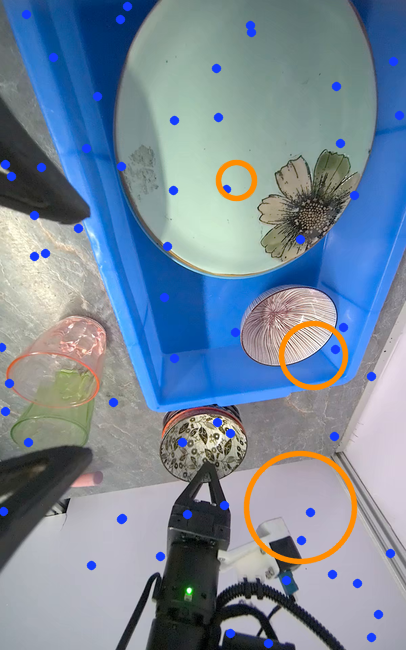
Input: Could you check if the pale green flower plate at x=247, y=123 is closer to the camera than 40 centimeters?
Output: Yes
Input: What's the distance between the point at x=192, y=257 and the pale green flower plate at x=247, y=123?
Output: 11.4 centimeters
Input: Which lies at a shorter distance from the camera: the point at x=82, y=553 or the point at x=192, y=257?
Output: The point at x=192, y=257
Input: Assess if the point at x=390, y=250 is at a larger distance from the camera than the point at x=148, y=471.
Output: No
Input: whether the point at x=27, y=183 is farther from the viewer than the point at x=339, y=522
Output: No
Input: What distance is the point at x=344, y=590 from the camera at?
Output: 46.4 centimeters
